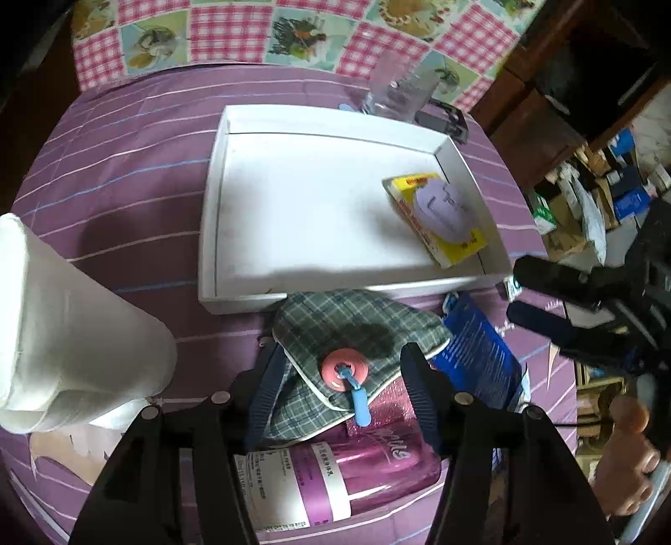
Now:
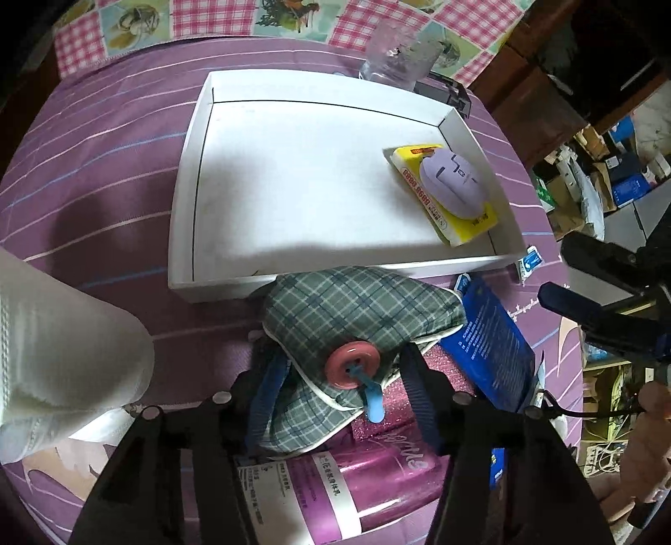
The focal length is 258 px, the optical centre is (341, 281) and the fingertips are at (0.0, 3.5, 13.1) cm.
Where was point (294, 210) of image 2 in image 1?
[301, 235]
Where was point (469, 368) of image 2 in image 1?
[452, 375]
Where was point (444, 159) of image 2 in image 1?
[436, 189]
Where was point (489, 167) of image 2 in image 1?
[479, 194]
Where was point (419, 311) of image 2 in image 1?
[403, 329]
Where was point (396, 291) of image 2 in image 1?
[384, 312]
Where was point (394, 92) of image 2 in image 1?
[394, 124]
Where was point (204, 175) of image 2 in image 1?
[224, 201]
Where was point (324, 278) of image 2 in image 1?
[326, 298]
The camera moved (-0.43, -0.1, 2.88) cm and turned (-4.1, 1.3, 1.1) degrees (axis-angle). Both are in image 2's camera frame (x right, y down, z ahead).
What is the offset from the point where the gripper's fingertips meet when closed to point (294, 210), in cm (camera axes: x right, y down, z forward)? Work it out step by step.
Same point in image 1: (301, 235)
Lens distortion: small
With the camera's turn undone = (301, 235) rotated by (4.1, -1.3, -1.1) degrees = (293, 216)
Disparity in y = 216 - 210 = 6 px, too small to triangulate
Depth by eye: about 17.6 cm
Right of the camera: about -3.3 cm
Down from the camera: about -5.0 cm
From the fingertips = (right, down, depth) - fingertips = (-3.3, -5.0, 17.6) - (0.0, 3.5, 13.1) = (-3.3, -8.5, 4.5) cm
Would closing now pinch that exact spot? no
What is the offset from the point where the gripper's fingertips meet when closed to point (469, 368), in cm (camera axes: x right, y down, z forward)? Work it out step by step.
Same point in image 1: (452, 375)
Lens distortion: too large to triangulate
Depth by eye: about 14.8 cm
Right of the camera: about 8.5 cm
Down from the camera: about 5.8 cm
From the fingertips = (right, down, depth) - fingertips = (8.5, 5.8, 14.8) - (0.0, 3.5, 13.1) = (8.5, 2.3, 1.7) cm
Would closing now pinch that exact spot? no
